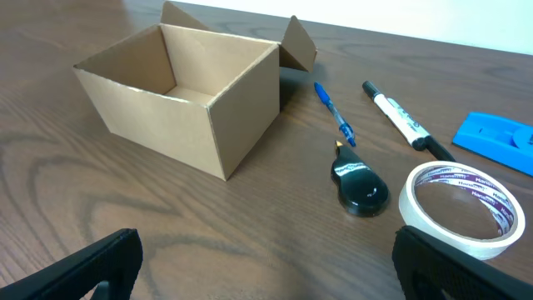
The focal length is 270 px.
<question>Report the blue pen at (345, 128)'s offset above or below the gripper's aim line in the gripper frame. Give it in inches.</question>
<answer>1.7 inches down</answer>
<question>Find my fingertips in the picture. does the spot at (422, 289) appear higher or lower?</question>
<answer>lower</answer>
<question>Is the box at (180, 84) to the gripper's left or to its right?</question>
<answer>left</answer>
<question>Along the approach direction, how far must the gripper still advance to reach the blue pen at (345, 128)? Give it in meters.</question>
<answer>about 0.241 meters</answer>
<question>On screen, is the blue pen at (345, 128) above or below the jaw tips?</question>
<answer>above</answer>
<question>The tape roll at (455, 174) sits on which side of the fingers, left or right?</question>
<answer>right</answer>
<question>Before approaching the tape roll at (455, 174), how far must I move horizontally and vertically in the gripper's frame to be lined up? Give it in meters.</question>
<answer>0.189 meters to the right / 0.062 meters down</answer>
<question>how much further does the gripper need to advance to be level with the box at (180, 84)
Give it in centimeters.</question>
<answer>about 36.8 centimeters</answer>
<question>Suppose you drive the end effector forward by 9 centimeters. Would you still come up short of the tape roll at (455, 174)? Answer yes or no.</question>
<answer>yes</answer>
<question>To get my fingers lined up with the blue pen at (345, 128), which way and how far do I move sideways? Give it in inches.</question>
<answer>3.9 inches to the right</answer>
